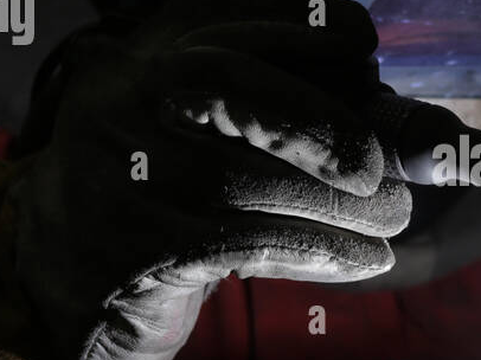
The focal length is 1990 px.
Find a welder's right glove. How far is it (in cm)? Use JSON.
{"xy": [199, 173], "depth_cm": 67.4}
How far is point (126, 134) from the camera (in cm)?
68.7
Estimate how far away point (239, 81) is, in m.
0.662
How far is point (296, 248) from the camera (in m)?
0.688
